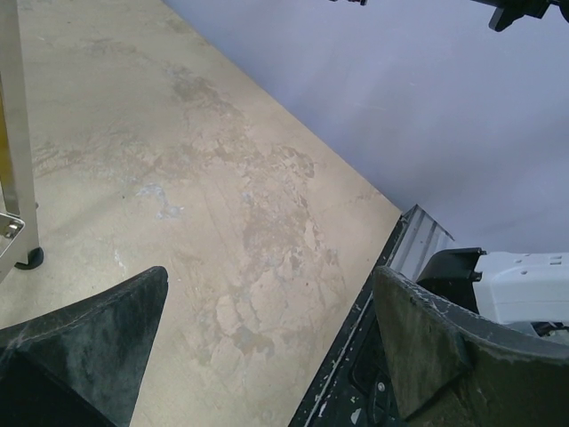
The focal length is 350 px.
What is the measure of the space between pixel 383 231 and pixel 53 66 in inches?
21.23

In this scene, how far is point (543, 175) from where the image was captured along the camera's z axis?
1.764 feet

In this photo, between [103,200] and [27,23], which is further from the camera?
[27,23]

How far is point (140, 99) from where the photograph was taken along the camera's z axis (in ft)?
1.619

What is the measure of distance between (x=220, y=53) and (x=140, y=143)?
32.1cm

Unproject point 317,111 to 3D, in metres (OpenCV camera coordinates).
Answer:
(0.056, -0.203, 0.669)

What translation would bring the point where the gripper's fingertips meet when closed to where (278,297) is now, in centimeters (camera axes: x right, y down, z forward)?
(-0.4, 7.1, 26.3)

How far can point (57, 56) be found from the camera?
466mm

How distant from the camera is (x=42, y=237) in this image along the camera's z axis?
0.323m

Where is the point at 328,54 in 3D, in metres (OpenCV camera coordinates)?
(0.070, -0.287, 0.612)

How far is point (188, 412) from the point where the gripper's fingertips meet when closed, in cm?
22.3

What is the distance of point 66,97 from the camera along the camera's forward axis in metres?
0.432

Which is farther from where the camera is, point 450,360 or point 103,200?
point 103,200

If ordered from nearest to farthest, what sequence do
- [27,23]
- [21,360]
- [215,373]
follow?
[21,360], [215,373], [27,23]

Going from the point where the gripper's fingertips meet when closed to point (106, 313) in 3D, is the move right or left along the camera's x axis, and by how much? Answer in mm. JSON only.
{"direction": "left", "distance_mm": 44}

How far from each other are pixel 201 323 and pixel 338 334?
170mm

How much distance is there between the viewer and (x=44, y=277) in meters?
0.305

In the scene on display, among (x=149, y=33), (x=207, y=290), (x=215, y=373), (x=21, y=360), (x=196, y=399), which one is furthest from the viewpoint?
(x=149, y=33)

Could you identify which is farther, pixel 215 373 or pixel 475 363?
pixel 215 373

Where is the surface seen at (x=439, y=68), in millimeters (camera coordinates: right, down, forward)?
(238, -234, 541)

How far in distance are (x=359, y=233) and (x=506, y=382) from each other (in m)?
0.498

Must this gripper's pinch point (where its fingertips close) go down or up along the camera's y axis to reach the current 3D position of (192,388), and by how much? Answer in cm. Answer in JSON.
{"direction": "down", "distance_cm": 13.0}

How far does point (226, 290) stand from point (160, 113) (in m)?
0.282

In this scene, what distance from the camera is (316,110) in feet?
2.194

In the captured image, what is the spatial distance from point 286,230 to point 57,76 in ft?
1.187

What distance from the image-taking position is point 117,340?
0.341 feet

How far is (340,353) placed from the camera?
1.330ft
